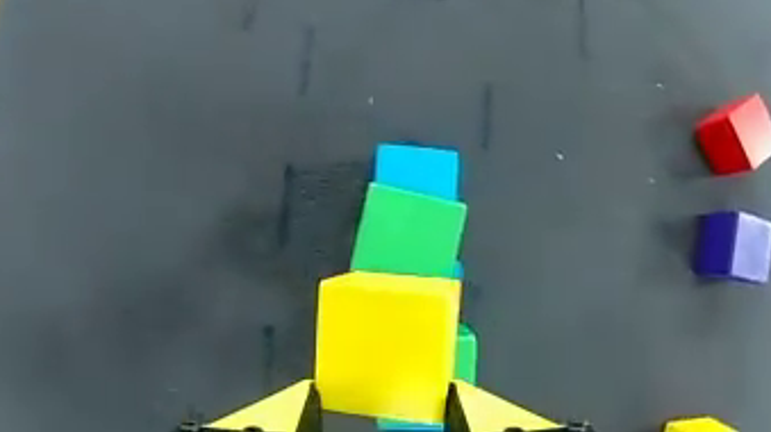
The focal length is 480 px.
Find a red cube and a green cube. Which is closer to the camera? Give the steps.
Red cube: pixel (735, 137), depth ≈ 18.0 cm
Green cube: pixel (412, 230), depth ≈ 14.4 cm
Comparison: 14.4 < 18.0
Closer to the camera: green cube
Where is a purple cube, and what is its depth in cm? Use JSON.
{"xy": [735, 239], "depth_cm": 17.5}
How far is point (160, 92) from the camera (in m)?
0.207
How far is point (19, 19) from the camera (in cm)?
20.9
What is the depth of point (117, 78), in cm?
20.7
